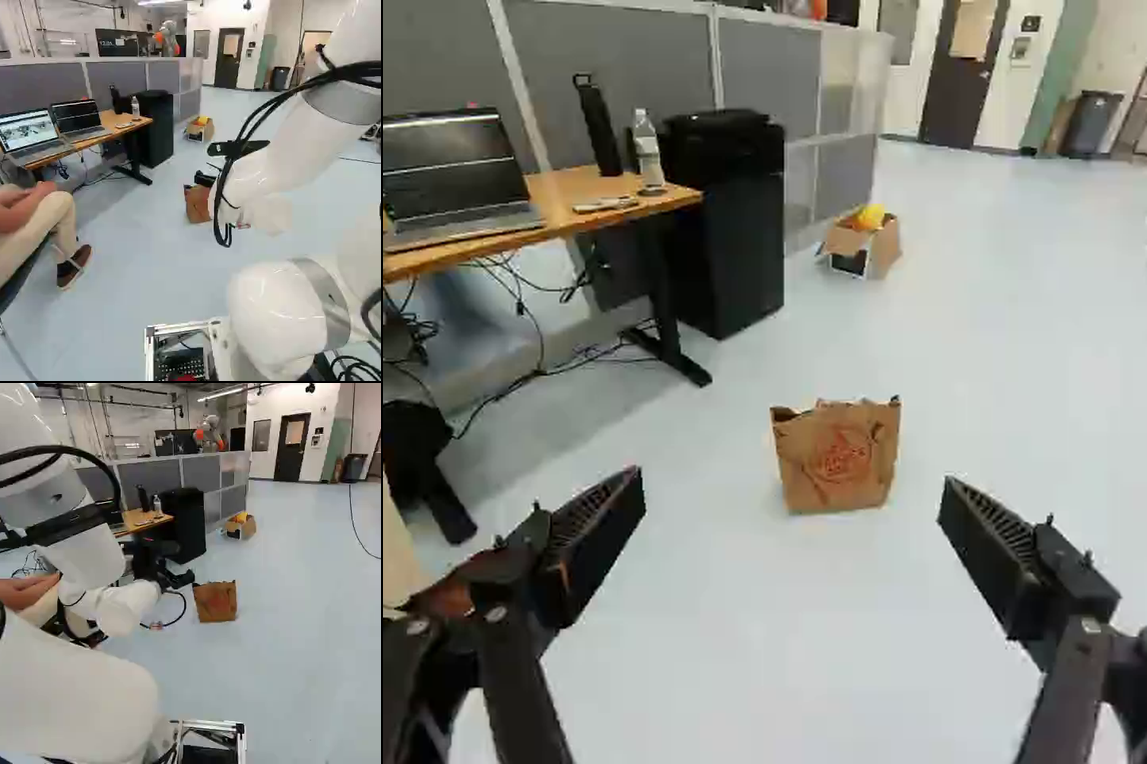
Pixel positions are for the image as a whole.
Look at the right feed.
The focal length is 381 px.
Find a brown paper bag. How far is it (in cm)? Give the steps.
Location: (836, 461)
Opposite edges: (778, 460), (895, 450)
Size in pixels = √((895 − 778)² + (460 − 450)²) = 117 px
True size ≈ 33.5 cm
Distance from the camera = focal length × true size / size in pixels = 381 × 33.5 / 117 = 109.1 cm
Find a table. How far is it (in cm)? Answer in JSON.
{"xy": [631, 207], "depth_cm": 99.4}
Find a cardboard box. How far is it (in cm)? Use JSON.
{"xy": [888, 247], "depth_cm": 239.9}
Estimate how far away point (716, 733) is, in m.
0.743
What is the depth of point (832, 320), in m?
1.974
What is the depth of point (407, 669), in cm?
8.8
